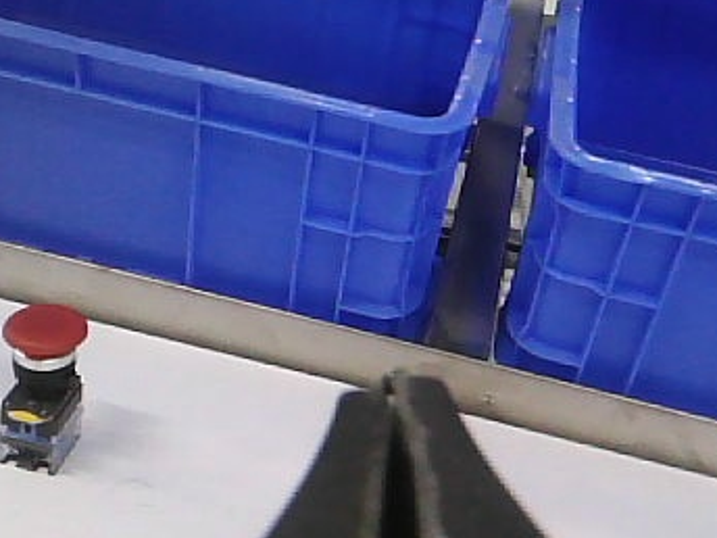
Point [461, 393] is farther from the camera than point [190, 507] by 0.096 m.
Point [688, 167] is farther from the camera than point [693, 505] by 0.250 m.
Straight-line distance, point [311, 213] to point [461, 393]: 0.140 m.
